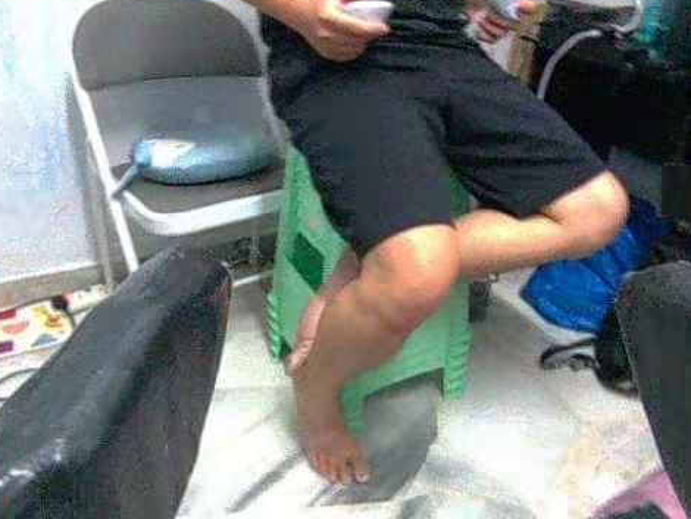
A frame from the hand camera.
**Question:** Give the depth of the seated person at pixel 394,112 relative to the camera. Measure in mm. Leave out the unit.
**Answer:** 814

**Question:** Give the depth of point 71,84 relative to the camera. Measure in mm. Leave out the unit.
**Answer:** 1303

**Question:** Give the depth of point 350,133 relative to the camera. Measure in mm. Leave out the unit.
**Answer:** 813

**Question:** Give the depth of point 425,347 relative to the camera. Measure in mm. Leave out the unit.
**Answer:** 1120

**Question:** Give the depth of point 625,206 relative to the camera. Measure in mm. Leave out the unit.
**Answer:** 880

